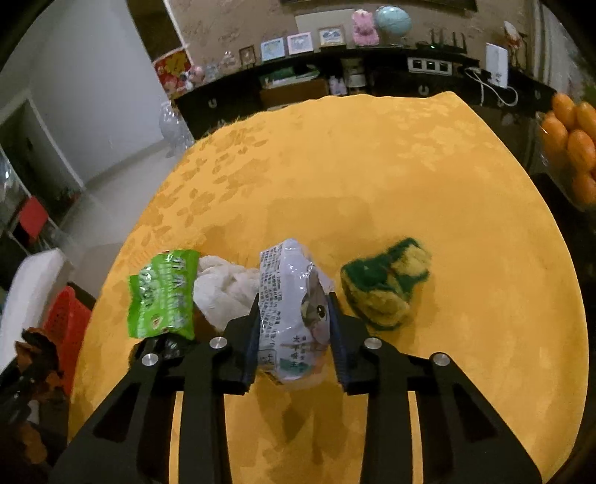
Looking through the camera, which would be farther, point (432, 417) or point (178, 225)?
point (178, 225)

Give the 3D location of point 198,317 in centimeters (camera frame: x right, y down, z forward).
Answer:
(-6.2, 4.6, 13.2)

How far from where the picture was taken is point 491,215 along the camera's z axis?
0.495 ft

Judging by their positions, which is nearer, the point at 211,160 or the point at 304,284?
the point at 304,284

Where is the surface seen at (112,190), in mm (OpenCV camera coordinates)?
(-1778, -532, 1645)

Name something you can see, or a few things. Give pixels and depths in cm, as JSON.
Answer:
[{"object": "yellow tablecloth", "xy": [373, 179], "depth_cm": 21.6}, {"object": "silver-white snack packet", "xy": [292, 305], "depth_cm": 9.8}, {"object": "green-and-yellow sponge", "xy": [386, 285], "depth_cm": 11.9}, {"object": "white crumpled tissue", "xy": [224, 287], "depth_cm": 12.7}, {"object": "green wrapper", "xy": [162, 294], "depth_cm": 12.3}]

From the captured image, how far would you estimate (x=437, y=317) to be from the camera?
12.2 cm

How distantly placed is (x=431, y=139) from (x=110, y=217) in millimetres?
1910

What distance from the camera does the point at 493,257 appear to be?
12.9cm

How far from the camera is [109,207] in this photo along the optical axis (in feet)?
4.68

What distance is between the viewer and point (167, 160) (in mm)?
1521

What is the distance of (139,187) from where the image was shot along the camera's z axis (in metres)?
1.40

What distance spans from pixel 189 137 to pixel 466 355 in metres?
1.93

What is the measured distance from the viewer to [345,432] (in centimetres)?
9.5

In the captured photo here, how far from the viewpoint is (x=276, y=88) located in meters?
1.00

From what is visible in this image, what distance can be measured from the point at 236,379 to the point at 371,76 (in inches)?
47.96

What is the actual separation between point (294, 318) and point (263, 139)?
0.31m

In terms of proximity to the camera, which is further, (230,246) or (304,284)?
(230,246)
